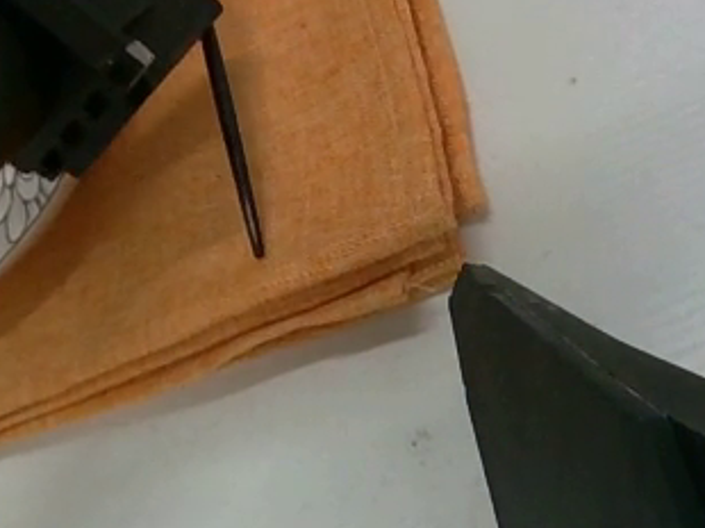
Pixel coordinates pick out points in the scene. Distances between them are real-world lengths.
Input: Distance from the spot at (365,10) to the spot at (556,12)? Reply in plain English.
Output: The distance of the spot at (556,12) from the spot at (365,10) is about 7.3 cm.
Input: Checking: how far is the spot at (515,171) from my camera right now? Reply in plain English.
Output: Along the camera's viewing axis, the spot at (515,171) is 32.4 cm out.
Input: What depth would a depth sensor at the camera report for the spot at (669,463)? Reply in plain English.
Output: The range from the camera to the spot at (669,463) is 8.4 cm.
Input: Distance of the spot at (515,171) relative to the spot at (292,499)? Reply in plain English.
Output: The 3D distance between the spot at (292,499) and the spot at (515,171) comes to 14.0 cm.
